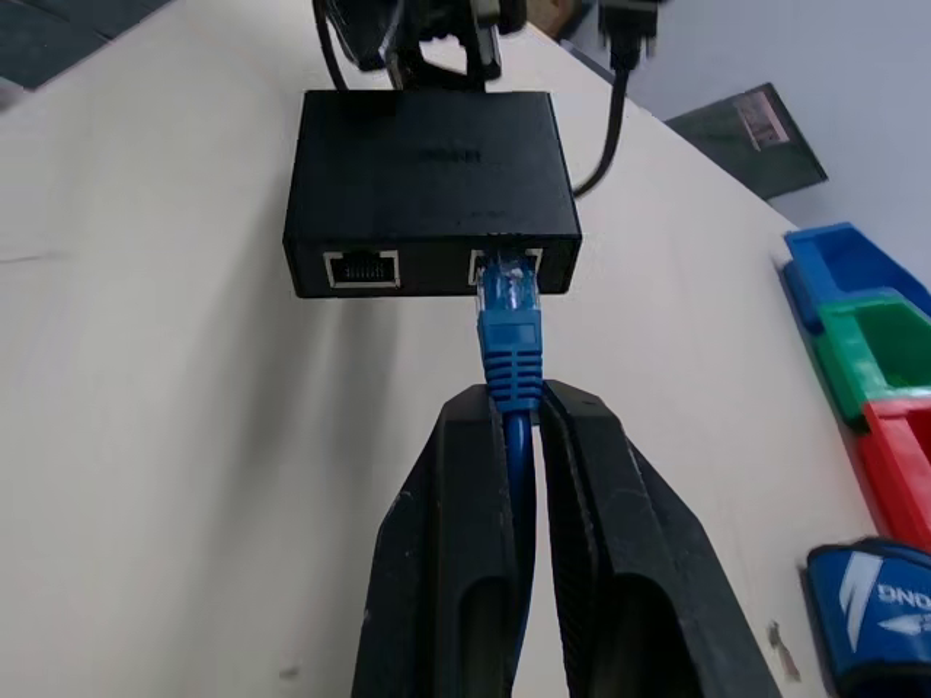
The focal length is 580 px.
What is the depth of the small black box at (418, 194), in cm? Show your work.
Actual size ≈ 6.5 cm
Edges: (290, 194), (569, 194)
Size in pixels = 569 - 290 = 279 px
Distance from the camera = focal length * actual size / size in pixels = 580 * 6.5 / 279 = 13.5 cm
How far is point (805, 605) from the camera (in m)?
0.32
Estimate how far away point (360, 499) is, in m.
0.20
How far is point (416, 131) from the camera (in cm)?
14.5
